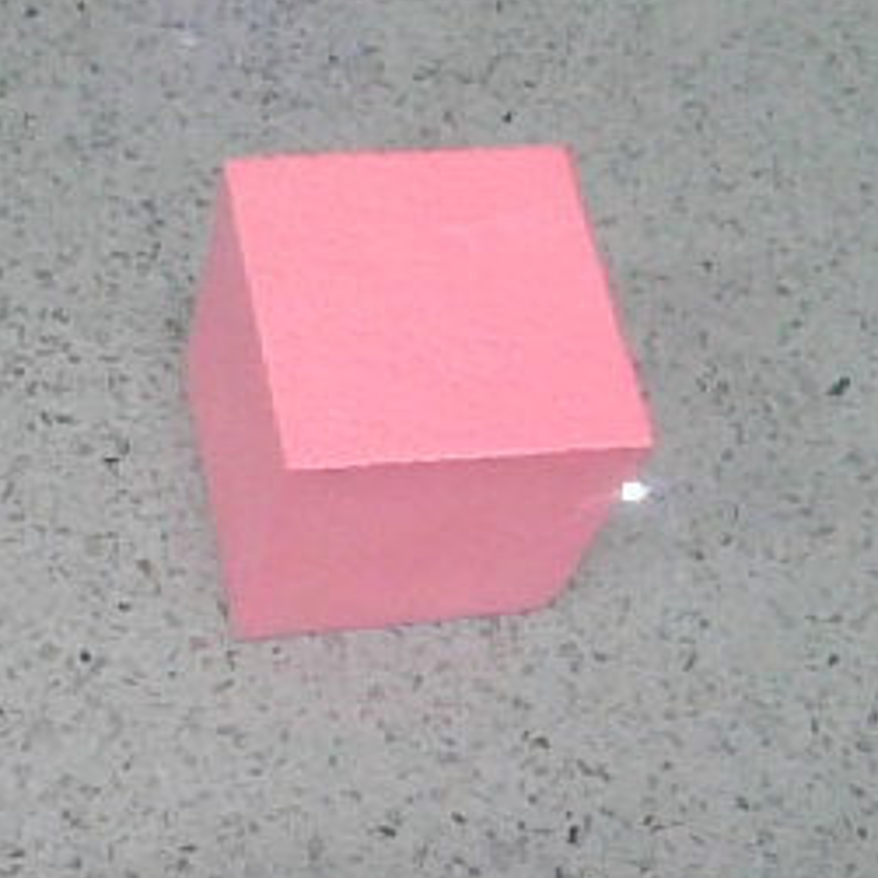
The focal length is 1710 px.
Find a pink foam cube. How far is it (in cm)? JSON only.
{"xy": [425, 428], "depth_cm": 26.0}
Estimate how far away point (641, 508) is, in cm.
32.9
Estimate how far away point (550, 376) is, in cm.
26.7
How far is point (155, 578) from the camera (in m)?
0.306
